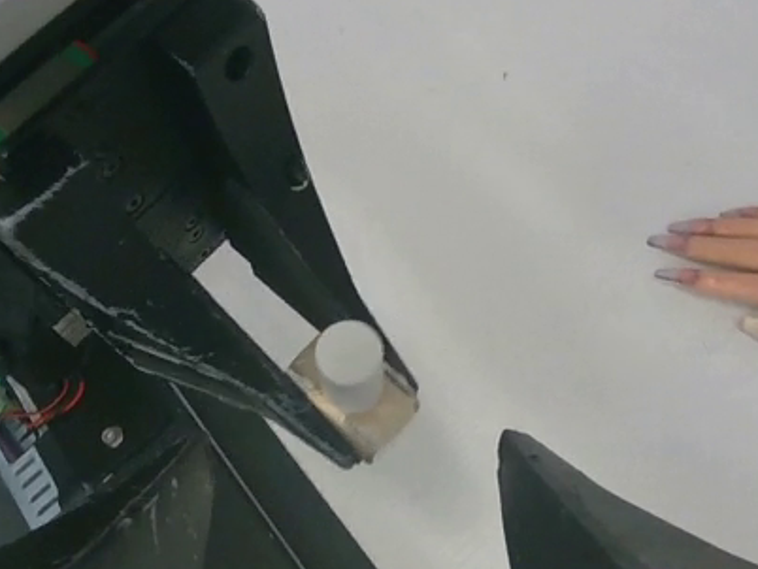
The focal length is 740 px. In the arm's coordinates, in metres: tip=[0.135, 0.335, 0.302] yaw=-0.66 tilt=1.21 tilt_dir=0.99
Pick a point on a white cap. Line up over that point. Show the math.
White cap: pixel (349, 353)
Where the gripper would land: (474, 547)
Offset right in the picture ≈ -0.004 m
Offset up in the picture ≈ 0.025 m
Picture right, in the arm's axes = (cos(yaw), sin(yaw)) = (cos(-0.66), sin(-0.66)) = (0.790, -0.613)
Picture up, in the arm's axes = (-sin(yaw), cos(yaw)) = (0.613, 0.790)
Move = offset right * picture right + offset up * picture up = -0.004 * (0.790, -0.613) + 0.025 * (0.613, 0.790) = (0.012, 0.022) m
Target = tip + move = (0.135, 0.335) + (0.012, 0.022) = (0.147, 0.357) m
Distance to move = sqrt(0.012^2 + 0.022^2) = 0.025 m
Lined up before the move (within 0.02 m)? 0.025 >= 0.02, so no
